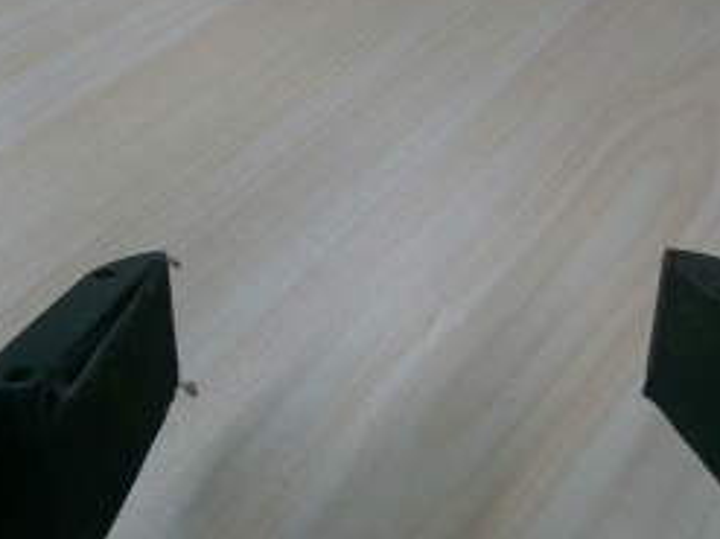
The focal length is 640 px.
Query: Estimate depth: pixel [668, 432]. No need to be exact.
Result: approximately 13 cm
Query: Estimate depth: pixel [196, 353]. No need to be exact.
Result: approximately 13 cm
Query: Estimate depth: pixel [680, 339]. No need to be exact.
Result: approximately 8 cm
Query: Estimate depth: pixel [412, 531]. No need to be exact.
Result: approximately 12 cm
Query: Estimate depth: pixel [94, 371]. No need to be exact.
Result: approximately 7 cm
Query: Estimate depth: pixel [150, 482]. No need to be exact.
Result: approximately 12 cm
